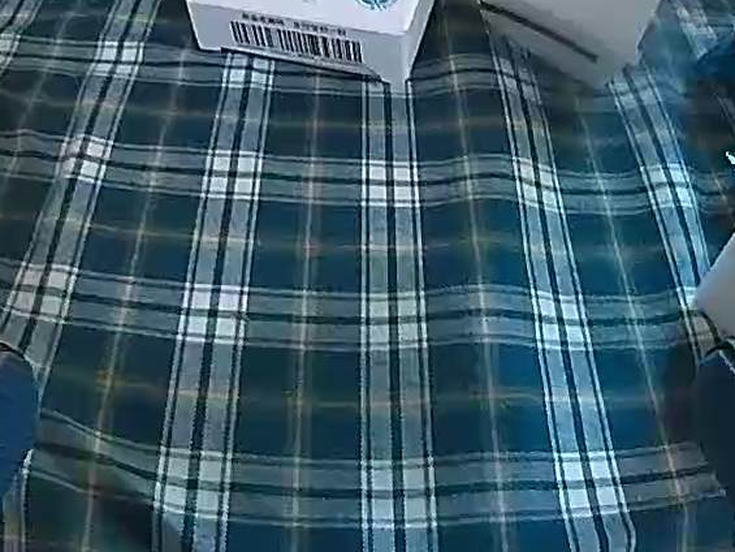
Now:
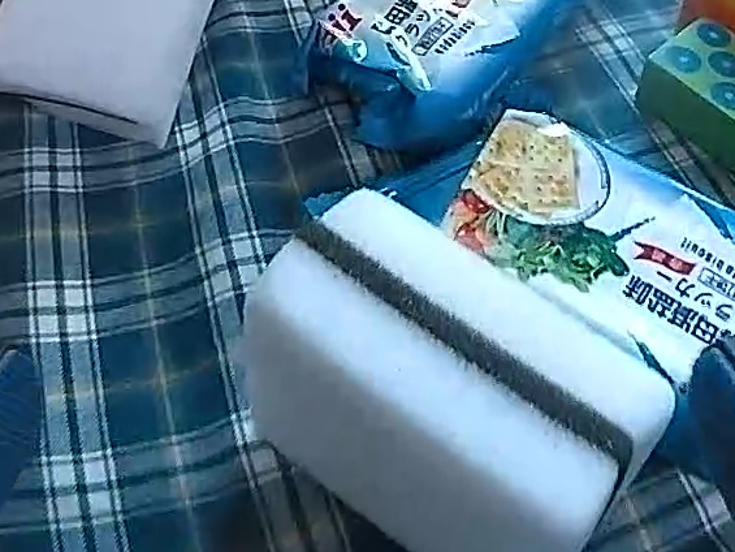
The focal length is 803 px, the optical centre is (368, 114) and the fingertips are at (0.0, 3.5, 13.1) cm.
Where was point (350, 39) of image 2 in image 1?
out of view
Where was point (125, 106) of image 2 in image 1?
[607, 47]
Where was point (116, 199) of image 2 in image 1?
[568, 117]
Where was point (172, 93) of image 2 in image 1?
[635, 49]
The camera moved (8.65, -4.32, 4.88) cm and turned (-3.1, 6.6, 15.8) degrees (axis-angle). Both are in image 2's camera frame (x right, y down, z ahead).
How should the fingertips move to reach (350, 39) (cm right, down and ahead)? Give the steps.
In image 1: out of view, so can't triangulate
Depth by eye ≈ 18.6 cm
Right of the camera = (x - centre x) · depth / focal length = (350 - 368) · 18.6 / 803 = -0.4 cm
Down from the camera = (y - centre y) · depth / focal length = (39 - 114) · 18.6 / 803 = -1.7 cm
From the fingertips = (right, down, depth) - fingertips = (-0.4, -1.7, 18.6) - (0.0, 3.5, 13.1) = (-0.4, -5.2, 5.5) cm
If I closed now, would that point be between the fingertips? no
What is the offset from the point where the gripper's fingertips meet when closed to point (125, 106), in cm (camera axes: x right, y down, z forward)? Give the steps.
In image 1: (607, 47)
Lens distortion: small
Without the rotation = (607, 47) rotated by (3.1, -6.6, -15.8) degrees = (479, -43)
Shift in x = 479 - 125 = 354 px
Pixels from centre = 479 - 368 = 111 px
Depth = (focal length · move right - pixels from centre · move ahead) / shift = (803 · 8.65 - 111 · 4.88) / 354 = (6945.95 - 541.68) / 354 = 6404.27 / 354 = 18.1 cm
Right of the camera ≈ -5.7 cm
Down from the camera ≈ -0.2 cm
From the fingertips = (right, down, depth) - fingertips = (-5.7, -0.2, 18.1) - (0.0, 3.5, 13.1) = (-5.7, -3.7, 5.0) cm
If I closed now, would that point be between the fingertips? no
